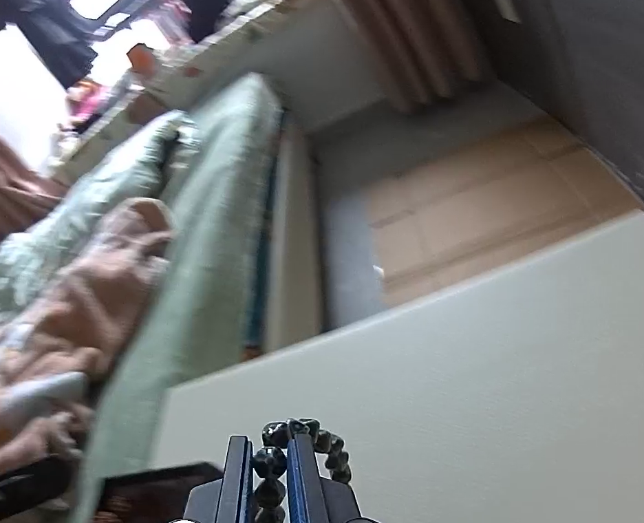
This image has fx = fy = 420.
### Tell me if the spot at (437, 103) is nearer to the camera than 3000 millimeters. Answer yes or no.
Yes.

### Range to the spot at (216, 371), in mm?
Close to 469 millimeters.

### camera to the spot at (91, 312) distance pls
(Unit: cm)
I'd say 49.0 centimeters.

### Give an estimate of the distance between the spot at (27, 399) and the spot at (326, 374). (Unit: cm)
I get 34.0 centimeters.

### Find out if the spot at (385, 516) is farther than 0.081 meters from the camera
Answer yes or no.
Yes.

